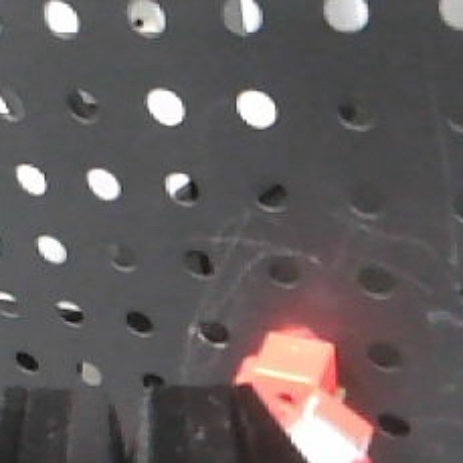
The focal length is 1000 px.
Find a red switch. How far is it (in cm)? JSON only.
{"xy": [292, 373], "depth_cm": 17.5}
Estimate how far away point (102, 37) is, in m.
0.169
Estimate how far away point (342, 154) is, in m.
0.163
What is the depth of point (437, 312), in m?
0.170
